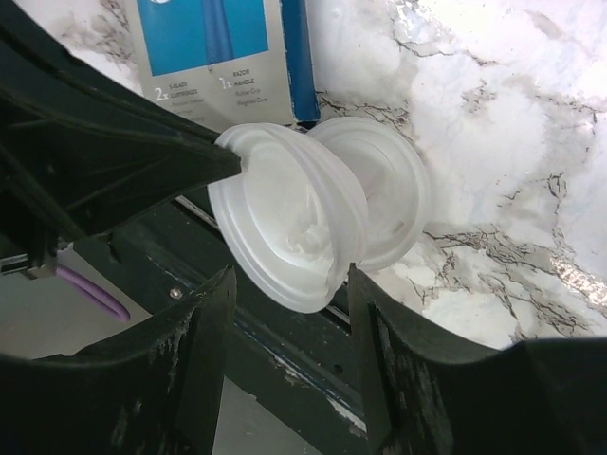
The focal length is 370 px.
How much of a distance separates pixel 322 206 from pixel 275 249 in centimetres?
6.2

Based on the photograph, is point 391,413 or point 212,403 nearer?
point 391,413

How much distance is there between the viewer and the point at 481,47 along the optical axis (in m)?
0.19

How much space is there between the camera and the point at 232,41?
0.21 metres

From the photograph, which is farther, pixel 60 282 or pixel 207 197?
pixel 60 282

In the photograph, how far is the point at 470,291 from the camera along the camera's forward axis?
0.754 feet

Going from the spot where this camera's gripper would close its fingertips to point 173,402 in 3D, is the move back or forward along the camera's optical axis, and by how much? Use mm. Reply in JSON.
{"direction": "back", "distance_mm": 69}

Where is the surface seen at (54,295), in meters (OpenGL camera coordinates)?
(-0.298, -0.078, -0.436)

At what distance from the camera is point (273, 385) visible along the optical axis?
0.32m

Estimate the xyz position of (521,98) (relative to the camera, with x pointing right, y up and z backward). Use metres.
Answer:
(0.110, 0.067, -0.188)

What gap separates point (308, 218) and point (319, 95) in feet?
0.33

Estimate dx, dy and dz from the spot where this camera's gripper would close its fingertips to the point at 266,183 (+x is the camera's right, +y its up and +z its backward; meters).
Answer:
(-0.013, 0.042, -0.036)

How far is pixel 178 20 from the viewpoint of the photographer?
0.22 metres

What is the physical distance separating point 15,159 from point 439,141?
19.6 cm

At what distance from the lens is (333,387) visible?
299 mm

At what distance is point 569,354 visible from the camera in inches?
1.29

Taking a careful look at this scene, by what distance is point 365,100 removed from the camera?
0.22 metres

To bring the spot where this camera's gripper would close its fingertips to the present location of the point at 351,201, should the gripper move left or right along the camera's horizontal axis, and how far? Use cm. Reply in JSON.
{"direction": "right", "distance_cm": 2.4}

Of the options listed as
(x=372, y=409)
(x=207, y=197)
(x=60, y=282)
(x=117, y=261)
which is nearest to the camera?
(x=372, y=409)

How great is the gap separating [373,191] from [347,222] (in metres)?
0.08

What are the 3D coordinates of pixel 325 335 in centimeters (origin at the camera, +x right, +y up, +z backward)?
(1.5, -8.2, -29.0)

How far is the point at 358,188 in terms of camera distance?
15.8 centimetres

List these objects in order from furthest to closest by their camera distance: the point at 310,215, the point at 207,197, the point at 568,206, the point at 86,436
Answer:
1. the point at 207,197
2. the point at 568,206
3. the point at 310,215
4. the point at 86,436

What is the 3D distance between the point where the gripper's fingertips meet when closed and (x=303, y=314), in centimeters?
15.1

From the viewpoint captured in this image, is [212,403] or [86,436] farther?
[212,403]

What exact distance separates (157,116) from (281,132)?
0.05m

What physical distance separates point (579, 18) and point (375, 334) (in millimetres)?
181
